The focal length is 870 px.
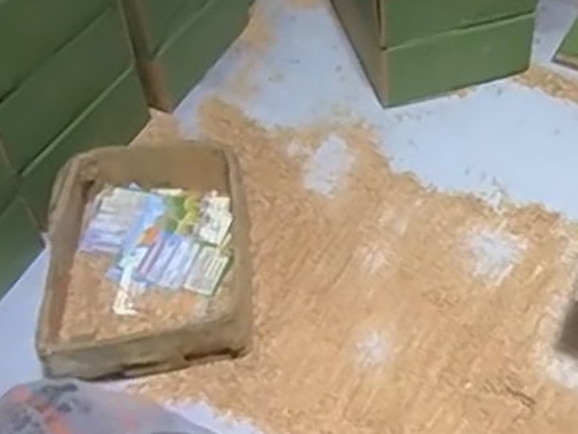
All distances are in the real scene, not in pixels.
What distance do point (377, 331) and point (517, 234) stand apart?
0.19m

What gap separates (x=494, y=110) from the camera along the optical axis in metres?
1.01

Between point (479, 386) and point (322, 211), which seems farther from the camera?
point (322, 211)

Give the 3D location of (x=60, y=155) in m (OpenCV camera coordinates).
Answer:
(-0.241, -0.066, 0.938)

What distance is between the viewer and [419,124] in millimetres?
1009

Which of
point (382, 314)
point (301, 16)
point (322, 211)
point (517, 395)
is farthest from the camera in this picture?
point (301, 16)

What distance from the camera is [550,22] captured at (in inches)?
44.98

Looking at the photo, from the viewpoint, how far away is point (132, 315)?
819mm

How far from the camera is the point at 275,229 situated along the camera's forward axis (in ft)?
2.98

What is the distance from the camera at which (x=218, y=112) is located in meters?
1.04

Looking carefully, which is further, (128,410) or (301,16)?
(301,16)

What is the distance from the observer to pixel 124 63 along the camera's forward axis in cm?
98.1

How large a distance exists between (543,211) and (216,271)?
1.146ft

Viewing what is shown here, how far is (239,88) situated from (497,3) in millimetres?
333

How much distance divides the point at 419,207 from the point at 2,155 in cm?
42.5

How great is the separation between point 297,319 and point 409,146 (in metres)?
0.26

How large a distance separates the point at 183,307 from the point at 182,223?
3.87 inches

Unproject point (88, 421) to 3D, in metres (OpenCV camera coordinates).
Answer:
(-0.091, 0.093, 0.414)

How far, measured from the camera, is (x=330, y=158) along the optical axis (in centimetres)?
98.5

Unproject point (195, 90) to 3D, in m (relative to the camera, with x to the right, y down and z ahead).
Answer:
(-0.116, -0.159, 1.090)

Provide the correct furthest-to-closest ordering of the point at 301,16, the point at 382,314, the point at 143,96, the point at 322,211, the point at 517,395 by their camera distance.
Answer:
the point at 301,16 → the point at 143,96 → the point at 322,211 → the point at 382,314 → the point at 517,395

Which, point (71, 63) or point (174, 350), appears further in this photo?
point (71, 63)

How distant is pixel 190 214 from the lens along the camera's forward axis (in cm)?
89.3
